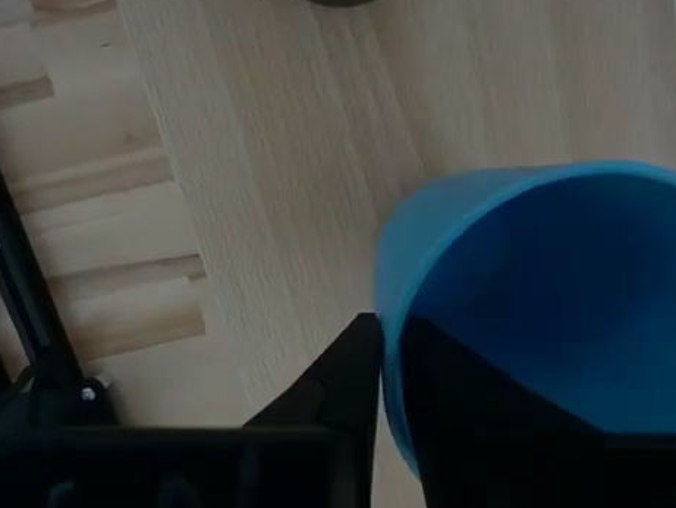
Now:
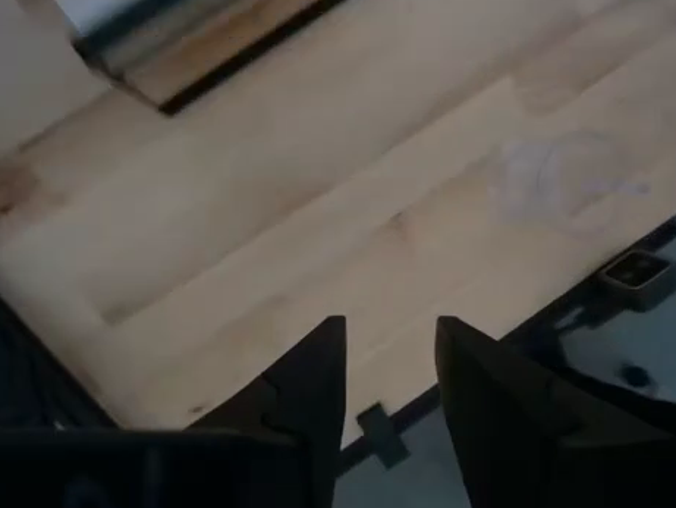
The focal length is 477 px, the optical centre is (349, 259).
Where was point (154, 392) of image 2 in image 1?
out of view
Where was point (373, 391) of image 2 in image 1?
out of view
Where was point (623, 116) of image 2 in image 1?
out of view
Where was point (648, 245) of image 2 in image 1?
out of view
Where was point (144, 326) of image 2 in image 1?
out of view
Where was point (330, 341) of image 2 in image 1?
on the gripper
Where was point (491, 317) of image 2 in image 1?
out of view
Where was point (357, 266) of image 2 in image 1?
out of view
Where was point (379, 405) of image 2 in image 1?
out of view
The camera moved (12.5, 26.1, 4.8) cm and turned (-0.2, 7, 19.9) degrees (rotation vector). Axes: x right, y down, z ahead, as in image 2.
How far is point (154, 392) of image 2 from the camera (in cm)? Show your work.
Match in image 1: out of view, so can't triangulate
Depth by eye ≈ 36.9 cm
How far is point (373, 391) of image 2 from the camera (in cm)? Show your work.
Match in image 1: out of view, so can't triangulate
Depth by eye ≈ 41.1 cm
